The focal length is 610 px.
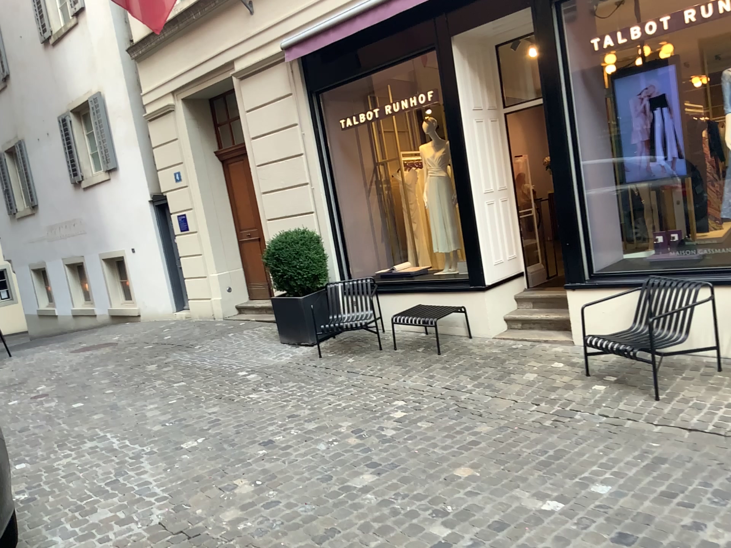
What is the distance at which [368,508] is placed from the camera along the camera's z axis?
127 inches

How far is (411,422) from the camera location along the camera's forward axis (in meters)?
4.50

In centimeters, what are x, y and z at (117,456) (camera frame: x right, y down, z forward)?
(-176, 133, 440)

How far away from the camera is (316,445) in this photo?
4.23m

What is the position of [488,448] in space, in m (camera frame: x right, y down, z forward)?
(0.83, 1.12, 3.89)

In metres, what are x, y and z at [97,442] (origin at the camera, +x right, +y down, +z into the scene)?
(-2.07, 1.33, 4.79)

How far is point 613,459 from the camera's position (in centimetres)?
356

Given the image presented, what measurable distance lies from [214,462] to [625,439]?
269 centimetres

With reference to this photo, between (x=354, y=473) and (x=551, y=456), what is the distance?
3.93 ft

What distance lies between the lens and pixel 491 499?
10.5 feet

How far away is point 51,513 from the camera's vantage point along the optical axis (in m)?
3.52

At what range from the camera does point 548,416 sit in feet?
14.2

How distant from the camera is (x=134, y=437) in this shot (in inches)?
191

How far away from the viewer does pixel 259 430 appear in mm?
4660
